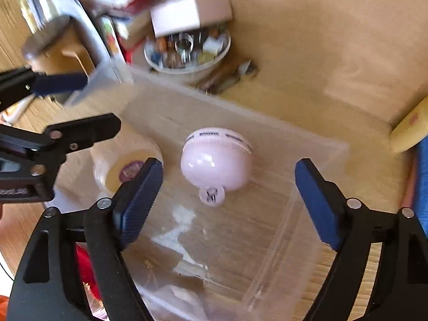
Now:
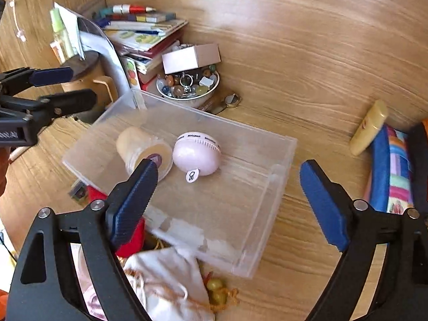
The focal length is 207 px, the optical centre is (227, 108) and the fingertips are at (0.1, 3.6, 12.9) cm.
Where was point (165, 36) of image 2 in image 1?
out of view
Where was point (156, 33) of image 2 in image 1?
out of view
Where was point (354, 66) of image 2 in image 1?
[412, 42]
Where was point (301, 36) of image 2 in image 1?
out of view
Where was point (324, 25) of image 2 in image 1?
out of view
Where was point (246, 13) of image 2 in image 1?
out of view
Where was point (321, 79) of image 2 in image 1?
[368, 52]
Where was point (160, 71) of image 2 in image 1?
[149, 32]
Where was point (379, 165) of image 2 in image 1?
[426, 174]
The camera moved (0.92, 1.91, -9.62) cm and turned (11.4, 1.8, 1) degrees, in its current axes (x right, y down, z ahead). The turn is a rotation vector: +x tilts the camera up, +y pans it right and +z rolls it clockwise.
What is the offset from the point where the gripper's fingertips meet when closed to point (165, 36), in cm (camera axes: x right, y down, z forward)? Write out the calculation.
Match in image 1: out of view, so can't triangulate
Depth by eye ≈ 30.1 cm
Right of the camera ≈ -9.8 cm
Down from the camera ≈ -11.3 cm
From the fingertips = (right, down, depth) - fingertips = (-9.8, -11.3, 30.1) - (0.1, 3.6, 12.9) = (-9.9, -14.9, 17.2) cm
Is that point where the fingertips would close? no
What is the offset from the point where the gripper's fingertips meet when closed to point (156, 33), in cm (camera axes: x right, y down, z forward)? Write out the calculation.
Match in image 1: out of view, so can't triangulate
Depth by eye ≈ 30.7 cm
Right of the camera ≈ -11.6 cm
Down from the camera ≈ -12.3 cm
From the fingertips = (right, down, depth) - fingertips = (-11.6, -12.3, 30.7) - (0.1, 3.6, 12.9) = (-11.7, -15.9, 17.8) cm
Is that point where the fingertips would close? no
